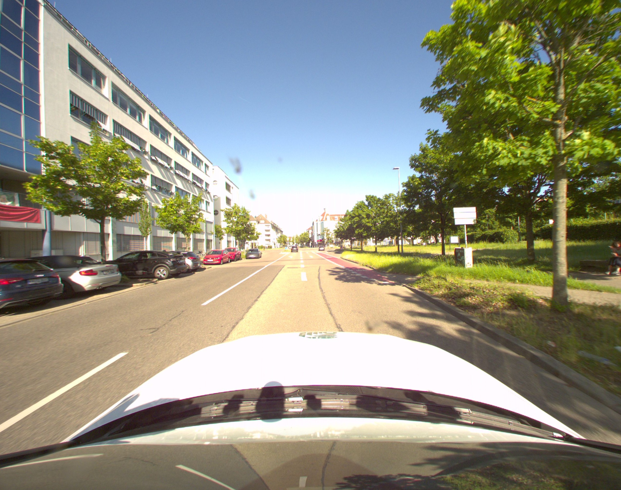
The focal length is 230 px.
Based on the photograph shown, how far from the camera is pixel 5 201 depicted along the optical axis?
14008 mm

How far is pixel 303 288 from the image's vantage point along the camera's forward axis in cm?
826

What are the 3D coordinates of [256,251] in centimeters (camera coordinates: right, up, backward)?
(-831, -116, -3291)

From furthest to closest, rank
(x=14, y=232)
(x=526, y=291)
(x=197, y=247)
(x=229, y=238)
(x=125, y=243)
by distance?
(x=229, y=238) → (x=197, y=247) → (x=125, y=243) → (x=14, y=232) → (x=526, y=291)

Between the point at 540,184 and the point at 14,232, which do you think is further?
the point at 14,232

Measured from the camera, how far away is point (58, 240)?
17.8m

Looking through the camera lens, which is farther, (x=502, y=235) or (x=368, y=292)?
(x=502, y=235)

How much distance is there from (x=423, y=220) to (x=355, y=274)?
1095 centimetres

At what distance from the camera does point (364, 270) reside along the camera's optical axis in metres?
14.0

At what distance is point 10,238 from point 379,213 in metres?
33.3

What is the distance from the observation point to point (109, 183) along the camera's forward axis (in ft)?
33.4

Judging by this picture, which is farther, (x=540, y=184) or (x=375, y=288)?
(x=540, y=184)

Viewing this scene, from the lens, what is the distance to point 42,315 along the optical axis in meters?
5.81

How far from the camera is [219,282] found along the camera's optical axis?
33.9 feet

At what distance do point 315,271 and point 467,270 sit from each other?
755cm

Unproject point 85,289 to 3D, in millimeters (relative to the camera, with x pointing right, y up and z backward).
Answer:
(-7745, -1526, -7834)

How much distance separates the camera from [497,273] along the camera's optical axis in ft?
27.6

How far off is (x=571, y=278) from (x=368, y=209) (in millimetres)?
28593

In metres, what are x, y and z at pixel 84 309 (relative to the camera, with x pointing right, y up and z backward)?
(-6.32, -1.78, -6.38)

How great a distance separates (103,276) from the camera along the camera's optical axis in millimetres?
8357

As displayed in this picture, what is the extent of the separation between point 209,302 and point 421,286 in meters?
6.46

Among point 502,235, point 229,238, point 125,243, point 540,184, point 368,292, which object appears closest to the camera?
point 368,292

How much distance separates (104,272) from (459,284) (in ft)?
39.2
